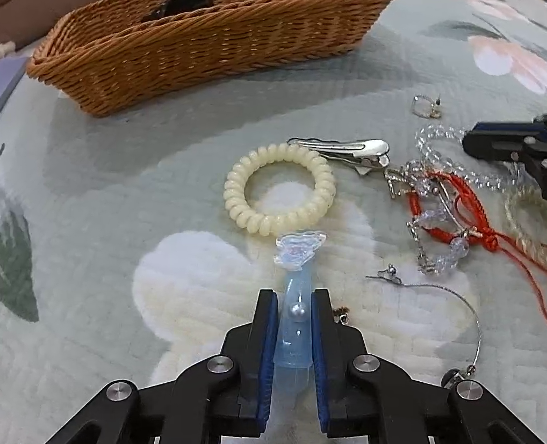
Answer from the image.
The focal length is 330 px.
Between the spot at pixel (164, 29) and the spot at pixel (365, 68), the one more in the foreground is the spot at pixel (164, 29).
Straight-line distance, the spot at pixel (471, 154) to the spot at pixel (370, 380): 161 millimetres.
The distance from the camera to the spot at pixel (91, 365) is 114 millimetres.
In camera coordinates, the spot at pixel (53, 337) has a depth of 121 millimetres.
